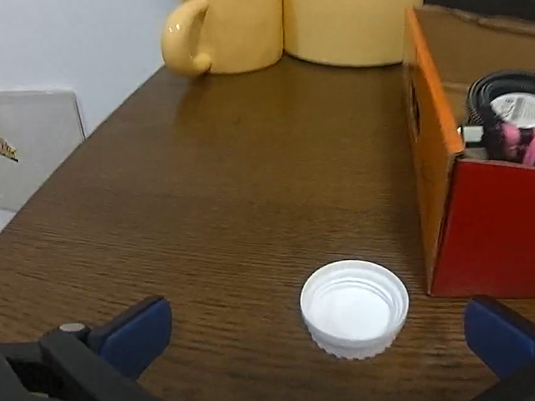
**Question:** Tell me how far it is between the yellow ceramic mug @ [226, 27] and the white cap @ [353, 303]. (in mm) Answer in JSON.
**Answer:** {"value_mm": 291}

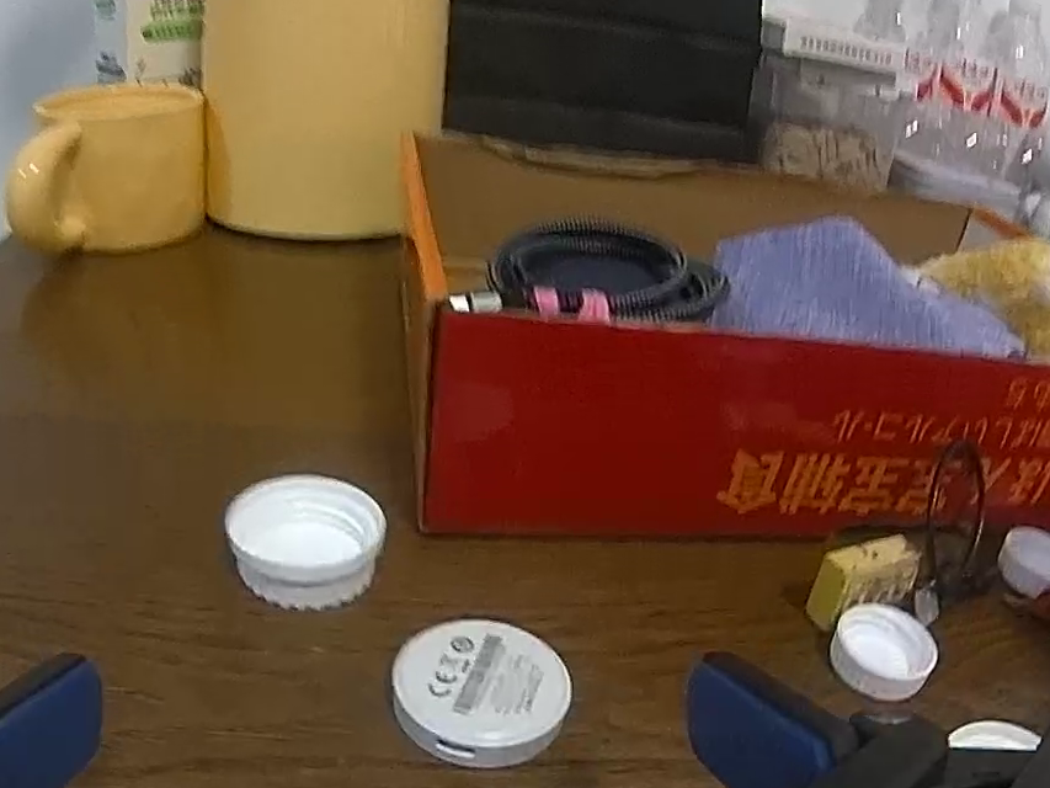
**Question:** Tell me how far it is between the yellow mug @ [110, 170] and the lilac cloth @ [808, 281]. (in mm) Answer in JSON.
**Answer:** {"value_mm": 340}

